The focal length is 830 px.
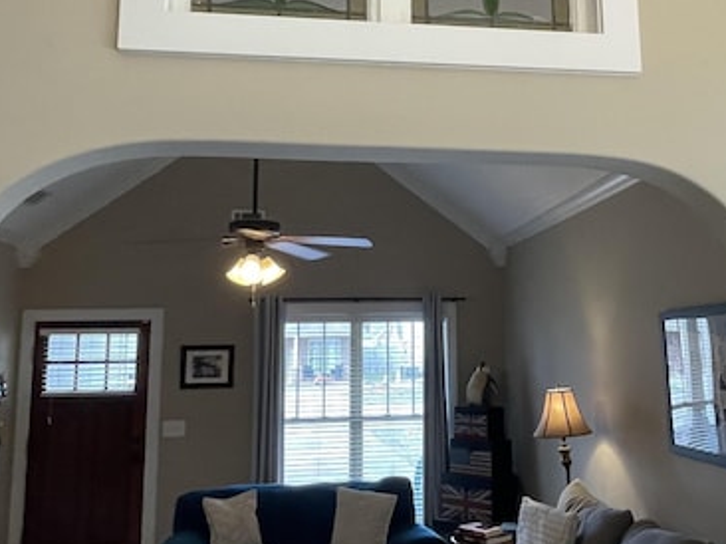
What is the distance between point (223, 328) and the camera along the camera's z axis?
7.20m

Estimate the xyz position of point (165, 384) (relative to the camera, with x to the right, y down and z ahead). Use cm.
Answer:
(-162, 92, 712)

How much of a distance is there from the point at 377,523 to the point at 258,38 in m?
4.06

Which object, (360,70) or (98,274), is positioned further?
(98,274)

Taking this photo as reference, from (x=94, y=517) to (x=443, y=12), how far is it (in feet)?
19.7

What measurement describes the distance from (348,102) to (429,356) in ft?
17.1

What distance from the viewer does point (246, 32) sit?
6.51ft

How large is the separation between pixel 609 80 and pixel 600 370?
3.26 m

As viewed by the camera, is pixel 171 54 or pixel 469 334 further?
pixel 469 334

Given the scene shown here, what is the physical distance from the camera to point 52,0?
77.6 inches

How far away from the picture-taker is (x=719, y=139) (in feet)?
6.81

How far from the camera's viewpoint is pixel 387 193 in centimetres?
737

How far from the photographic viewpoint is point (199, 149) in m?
2.04

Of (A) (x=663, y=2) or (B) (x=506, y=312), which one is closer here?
(A) (x=663, y=2)

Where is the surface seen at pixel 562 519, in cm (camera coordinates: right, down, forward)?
(103, 127, 428)

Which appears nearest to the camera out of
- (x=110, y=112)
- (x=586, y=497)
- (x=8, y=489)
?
(x=110, y=112)

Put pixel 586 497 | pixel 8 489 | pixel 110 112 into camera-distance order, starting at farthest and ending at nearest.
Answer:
pixel 8 489 > pixel 586 497 > pixel 110 112

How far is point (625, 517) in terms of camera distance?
4.05 m

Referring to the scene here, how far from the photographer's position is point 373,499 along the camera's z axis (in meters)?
5.51

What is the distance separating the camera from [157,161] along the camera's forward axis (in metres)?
7.14

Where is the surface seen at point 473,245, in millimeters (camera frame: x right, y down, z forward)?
(994, -244, 7380)

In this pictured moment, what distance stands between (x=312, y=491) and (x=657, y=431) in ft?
7.98

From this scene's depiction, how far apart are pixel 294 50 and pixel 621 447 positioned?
3544 millimetres
